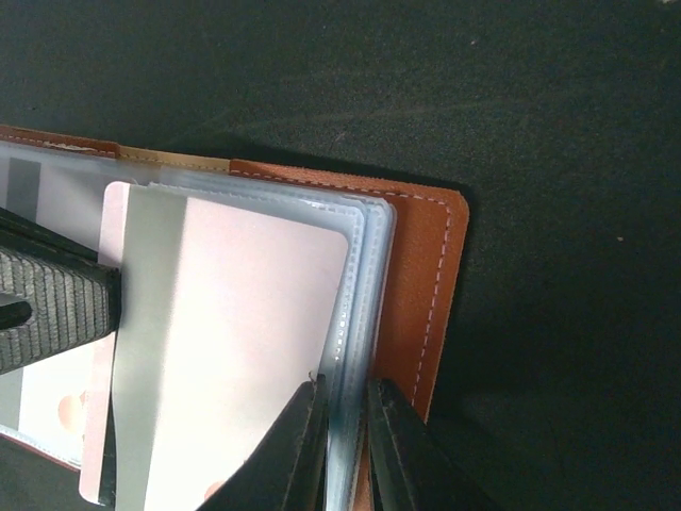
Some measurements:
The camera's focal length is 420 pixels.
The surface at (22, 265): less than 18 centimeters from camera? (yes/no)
Yes
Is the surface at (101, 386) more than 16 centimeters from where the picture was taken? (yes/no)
No
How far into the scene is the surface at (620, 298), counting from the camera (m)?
That's 0.08 meters.
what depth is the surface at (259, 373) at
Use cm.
Around 10 centimeters.
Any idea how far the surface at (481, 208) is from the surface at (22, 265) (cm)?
Best guess: 10 centimeters.
